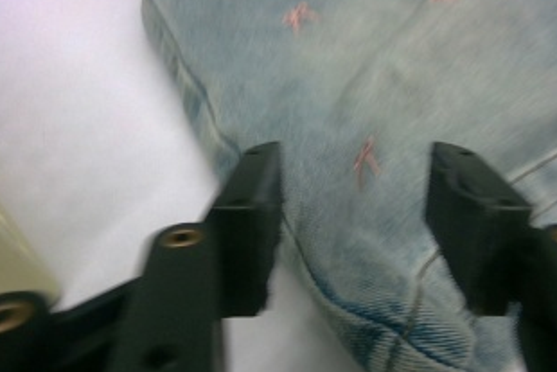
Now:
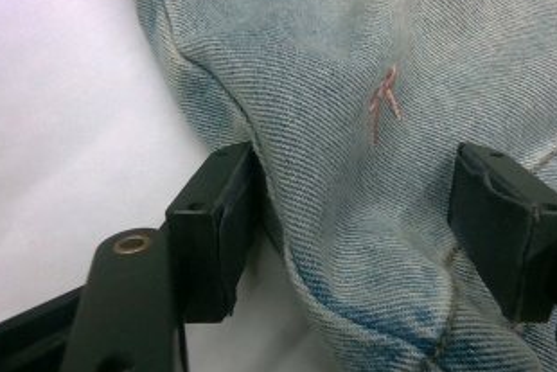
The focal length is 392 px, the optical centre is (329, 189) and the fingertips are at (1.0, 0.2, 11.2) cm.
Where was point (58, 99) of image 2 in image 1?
[121, 164]
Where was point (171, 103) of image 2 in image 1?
[207, 168]
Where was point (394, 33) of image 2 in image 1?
[371, 115]
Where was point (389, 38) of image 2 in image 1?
[367, 119]
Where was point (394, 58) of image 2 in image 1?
[371, 133]
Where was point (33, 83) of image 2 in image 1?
[102, 153]
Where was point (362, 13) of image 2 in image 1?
[347, 102]
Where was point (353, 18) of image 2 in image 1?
[340, 106]
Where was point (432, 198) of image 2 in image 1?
[407, 229]
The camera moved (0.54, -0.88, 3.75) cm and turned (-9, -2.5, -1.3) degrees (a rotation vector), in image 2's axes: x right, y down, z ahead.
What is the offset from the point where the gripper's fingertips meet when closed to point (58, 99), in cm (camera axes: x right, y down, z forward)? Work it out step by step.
In image 1: (121, 164)
Lens distortion: small
With the camera's turn undone = (121, 164) rotated by (9, 2.5, 1.3) degrees = (139, 98)
Parallax in x = 139 − 58 = 81 px
Pixels from centre = 139 − 329 = -190 px
Depth = (focal length × move right − pixels from centre × move ahead) / parallax = (392 × 0.54 − (-190) × 3.75) / 81 = (211.68 − (-712.5)) / 81 = 924.18 / 81 = 11.4 cm
Right of the camera = (x − centre x) × depth / focal length = (58 − 329) × 11.4 / 392 = -7.9 cm
Down from the camera = (y − centre y) × depth / focal length = (99 − 189) × 11.4 / 392 = -2.6 cm
Offset = (right, down, depth) − fingertips = (-7.9, -2.6, 11.4) − (1.0, 0.2, 11.2) = (-8.9, -2.8, 0.2) cm
Would the fingertips close on that exact spot? no
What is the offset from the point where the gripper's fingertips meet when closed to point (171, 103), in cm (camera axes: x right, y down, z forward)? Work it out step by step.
In image 1: (207, 168)
Lens distortion: small
With the camera's turn undone = (207, 168) rotated by (9, 2.5, 1.3) degrees = (224, 103)
Parallax in x = 224 − 171 = 53 px
Pixels from centre = 224 − 329 = -105 px
Depth = (focal length × move right − pixels from centre × move ahead) / parallax = (392 × 0.54 − (-105) × 3.75) / 53 = (211.68 − (-393.75)) / 53 = 605.43 / 53 = 11.4 cm
Right of the camera = (x − centre x) × depth / focal length = (171 − 329) × 11.4 / 392 = -4.6 cm
Down from the camera = (y − centre y) × depth / focal length = (103 − 189) × 11.4 / 392 = -2.5 cm
Offset = (right, down, depth) − fingertips = (-4.6, -2.5, 11.4) − (1.0, 0.2, 11.2) = (-5.6, -2.7, 0.2) cm
Would the fingertips close on that exact spot? no
